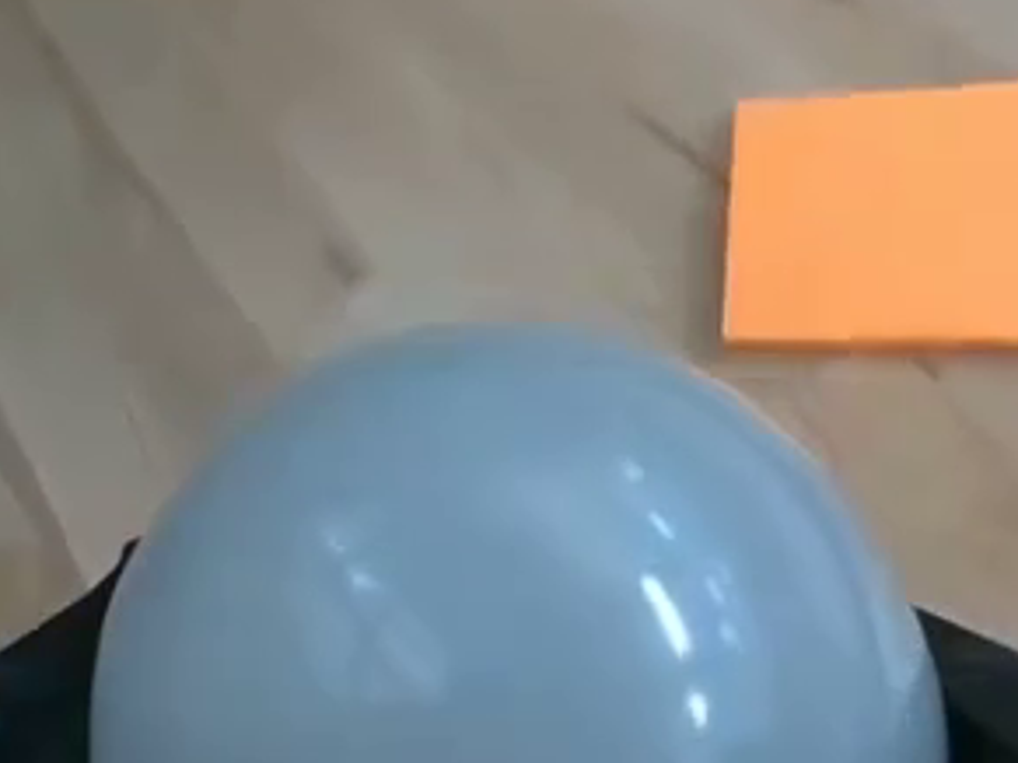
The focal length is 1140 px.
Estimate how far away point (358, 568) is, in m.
0.068
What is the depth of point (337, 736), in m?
0.065
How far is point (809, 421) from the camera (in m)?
0.287
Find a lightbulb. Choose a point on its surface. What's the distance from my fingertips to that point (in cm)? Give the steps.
Where the fingertips would meet: pixel (480, 592), depth ≈ 10.9 cm
Lightbulb: pixel (519, 680), depth ≈ 6.5 cm
Ahead = object depth - fingertip depth = 6.5 - 10.9 = -4.4 cm
Right of the fingertips ≈ -0.2 cm
Down from the fingertips ≈ -0.2 cm
Straight-line distance = sqrt(ahead^2 + right^2 + down^2) = sqrt((-4.4)^2 + (-0.2)^2 + (-0.2)^2) = 4.4 cm
